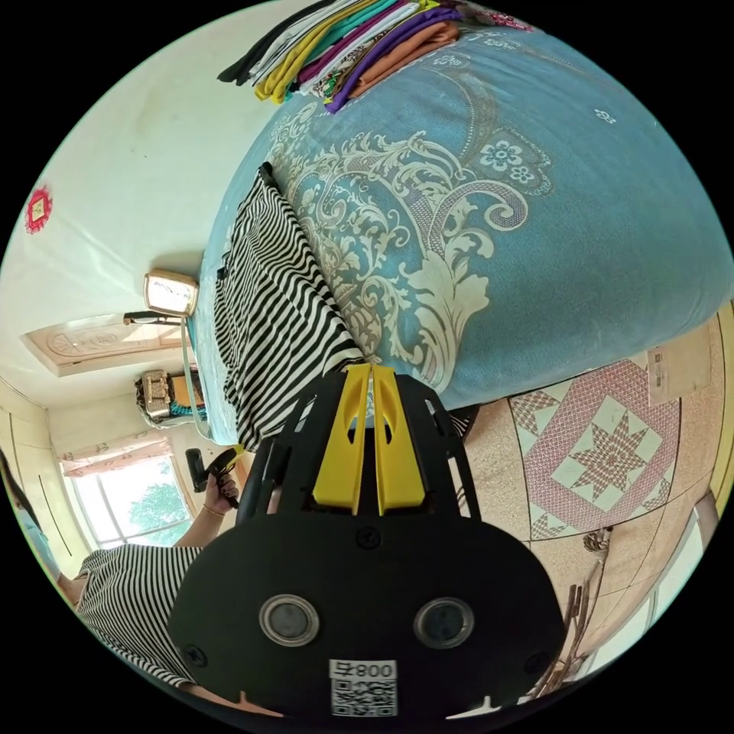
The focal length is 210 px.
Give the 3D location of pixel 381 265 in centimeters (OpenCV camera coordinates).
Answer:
(1.3, -9.4, 17.7)

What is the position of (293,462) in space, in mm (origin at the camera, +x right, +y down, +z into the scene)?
(-25, 31, 67)

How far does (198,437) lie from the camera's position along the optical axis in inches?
91.94

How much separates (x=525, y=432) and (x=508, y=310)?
1.852 feet

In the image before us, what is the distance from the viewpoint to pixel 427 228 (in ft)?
0.47

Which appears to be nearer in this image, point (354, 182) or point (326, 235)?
point (354, 182)

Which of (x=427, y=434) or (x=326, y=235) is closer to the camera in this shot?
(x=427, y=434)

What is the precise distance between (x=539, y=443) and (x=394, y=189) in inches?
26.41

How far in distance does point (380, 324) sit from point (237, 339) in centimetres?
44.6

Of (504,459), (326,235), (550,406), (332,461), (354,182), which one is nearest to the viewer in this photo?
(332,461)

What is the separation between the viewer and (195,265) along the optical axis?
823 mm

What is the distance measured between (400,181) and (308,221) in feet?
0.48

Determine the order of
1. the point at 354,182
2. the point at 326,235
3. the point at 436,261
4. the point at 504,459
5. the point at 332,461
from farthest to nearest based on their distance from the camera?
1. the point at 504,459
2. the point at 326,235
3. the point at 354,182
4. the point at 436,261
5. the point at 332,461

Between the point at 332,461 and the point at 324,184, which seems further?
the point at 324,184

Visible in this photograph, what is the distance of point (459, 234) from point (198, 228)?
110.0 cm

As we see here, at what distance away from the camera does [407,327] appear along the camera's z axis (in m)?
0.17

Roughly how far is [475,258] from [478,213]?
0.119 ft

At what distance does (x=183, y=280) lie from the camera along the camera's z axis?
2.621 ft

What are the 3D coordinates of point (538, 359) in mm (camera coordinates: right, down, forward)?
(116, -8, 117)

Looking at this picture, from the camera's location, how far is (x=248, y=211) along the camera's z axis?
1.229 feet

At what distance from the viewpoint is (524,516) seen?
1.630ft

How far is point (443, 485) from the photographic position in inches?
2.42

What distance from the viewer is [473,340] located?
0.14 meters
